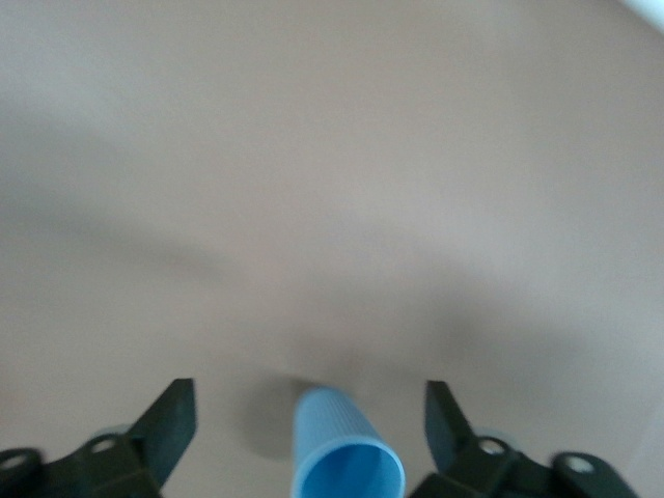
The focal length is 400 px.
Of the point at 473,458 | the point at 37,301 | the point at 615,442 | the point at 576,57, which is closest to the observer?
the point at 473,458

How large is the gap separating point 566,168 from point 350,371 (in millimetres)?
287

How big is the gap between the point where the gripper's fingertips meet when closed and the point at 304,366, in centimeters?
21.0

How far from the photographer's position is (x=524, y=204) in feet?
1.26

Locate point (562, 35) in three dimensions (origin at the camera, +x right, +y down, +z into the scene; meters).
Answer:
(0.209, -0.200, 0.366)

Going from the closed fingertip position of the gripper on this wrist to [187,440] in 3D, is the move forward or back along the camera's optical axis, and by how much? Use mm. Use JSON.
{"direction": "back", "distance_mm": 20}

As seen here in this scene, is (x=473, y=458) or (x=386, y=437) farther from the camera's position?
(x=386, y=437)

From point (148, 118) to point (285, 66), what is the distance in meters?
0.12

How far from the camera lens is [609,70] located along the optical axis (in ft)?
1.25

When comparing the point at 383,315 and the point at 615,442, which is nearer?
the point at 383,315

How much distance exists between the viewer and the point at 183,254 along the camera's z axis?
335 mm

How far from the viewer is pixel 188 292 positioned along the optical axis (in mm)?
340

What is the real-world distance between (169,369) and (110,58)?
0.26 meters

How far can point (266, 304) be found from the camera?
1.163ft

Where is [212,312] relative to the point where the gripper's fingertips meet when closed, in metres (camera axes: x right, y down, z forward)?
(-0.096, -0.011, 0.182)

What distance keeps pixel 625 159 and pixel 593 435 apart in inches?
11.85

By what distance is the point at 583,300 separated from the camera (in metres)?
0.41

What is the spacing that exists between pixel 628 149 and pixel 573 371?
23.5 cm

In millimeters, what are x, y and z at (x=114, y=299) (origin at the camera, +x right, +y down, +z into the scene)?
(-182, 38, 330)

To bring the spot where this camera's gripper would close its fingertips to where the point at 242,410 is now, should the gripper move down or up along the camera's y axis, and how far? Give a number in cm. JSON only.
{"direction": "down", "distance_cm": 8.1}

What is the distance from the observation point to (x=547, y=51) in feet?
1.20

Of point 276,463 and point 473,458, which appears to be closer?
point 473,458

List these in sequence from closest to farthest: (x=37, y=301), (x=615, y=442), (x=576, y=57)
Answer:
(x=37, y=301) → (x=576, y=57) → (x=615, y=442)

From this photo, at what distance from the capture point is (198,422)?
35.9 centimetres

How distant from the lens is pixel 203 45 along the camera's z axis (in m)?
0.31

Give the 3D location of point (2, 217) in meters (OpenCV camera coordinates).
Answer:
(-0.255, -0.028, 0.306)

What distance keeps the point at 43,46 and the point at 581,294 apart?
0.52 meters
